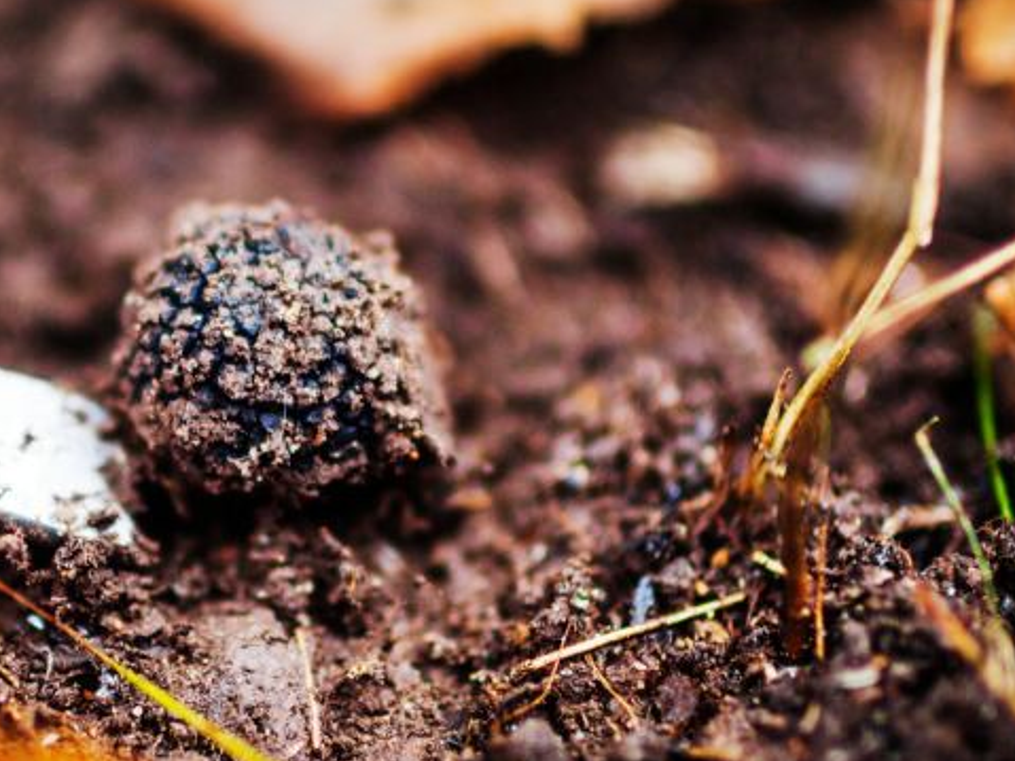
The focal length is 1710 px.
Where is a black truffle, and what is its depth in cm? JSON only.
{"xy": [276, 359], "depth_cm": 15.4}
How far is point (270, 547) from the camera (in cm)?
16.0
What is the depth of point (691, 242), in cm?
19.3
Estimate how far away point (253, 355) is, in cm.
15.4
